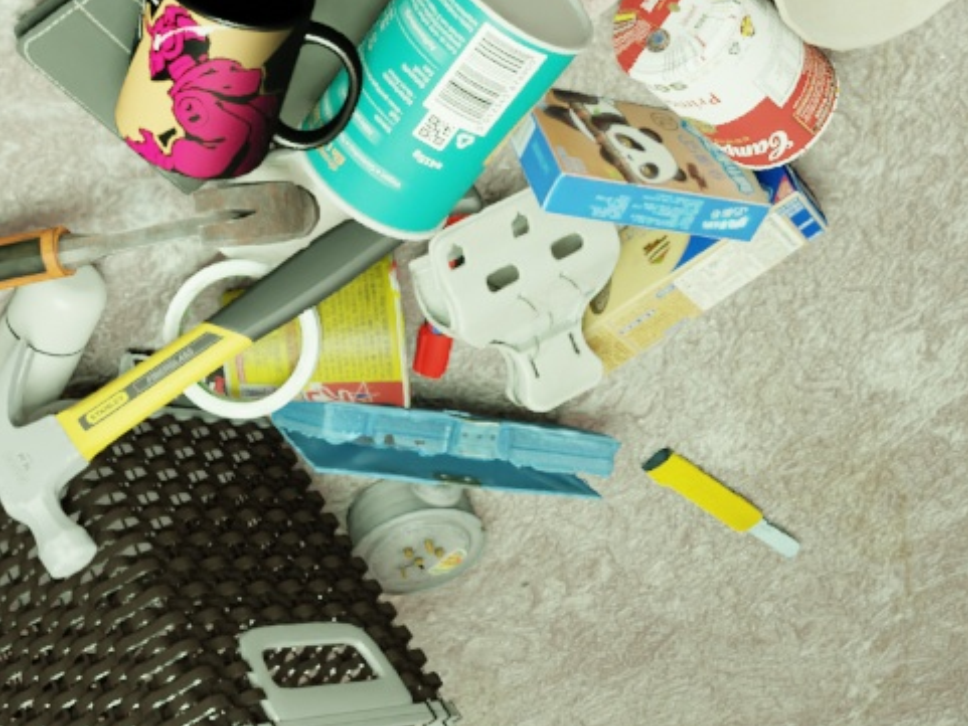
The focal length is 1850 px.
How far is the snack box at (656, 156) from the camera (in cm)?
112.4
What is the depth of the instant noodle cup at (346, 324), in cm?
115.4
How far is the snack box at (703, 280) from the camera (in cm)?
122.5
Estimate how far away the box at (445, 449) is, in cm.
126.2
